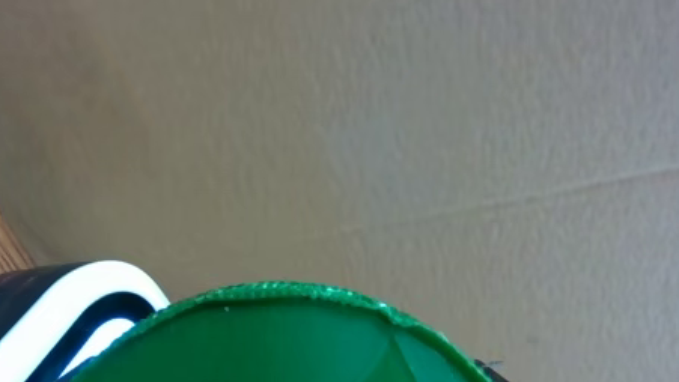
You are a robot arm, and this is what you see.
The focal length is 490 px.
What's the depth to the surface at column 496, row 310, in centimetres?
Its depth is about 23.3 cm.
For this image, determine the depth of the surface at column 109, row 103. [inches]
It's about 7.3 in away.
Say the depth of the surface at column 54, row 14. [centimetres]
16.8 cm, roughly.
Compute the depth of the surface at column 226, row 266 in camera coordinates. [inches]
It's 8.8 in away.
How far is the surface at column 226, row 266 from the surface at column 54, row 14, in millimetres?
It's about 125 mm.
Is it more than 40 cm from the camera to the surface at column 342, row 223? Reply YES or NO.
NO.
